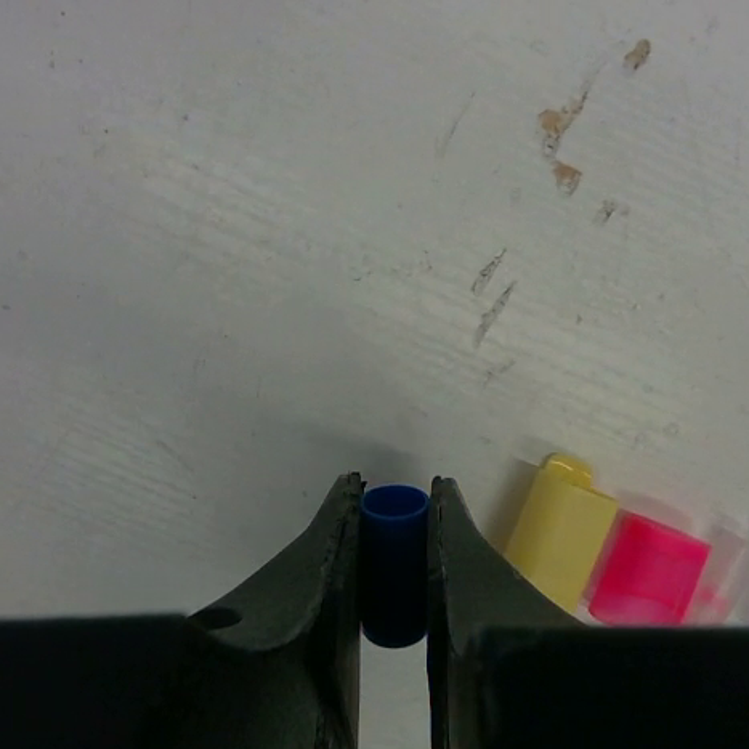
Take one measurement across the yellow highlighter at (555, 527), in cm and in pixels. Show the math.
Actual size ~ 2.2 cm
Edges: (521, 513), (600, 546)
Size in the image = sqrt((600 - 521)**2 + (546 - 513)**2) = 86 px
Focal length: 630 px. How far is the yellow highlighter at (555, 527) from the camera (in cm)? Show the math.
Distance = focal length * actual size / size in the image = 630 * 2.2 / 86 = 16.1 cm
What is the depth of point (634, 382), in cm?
17.5
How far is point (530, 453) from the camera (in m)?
0.173
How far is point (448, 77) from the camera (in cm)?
15.8
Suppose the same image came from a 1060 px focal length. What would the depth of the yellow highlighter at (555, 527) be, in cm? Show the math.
Distance = focal length * actual size / size in the image = 1060 * 2.2 / 86 = 27.1 cm
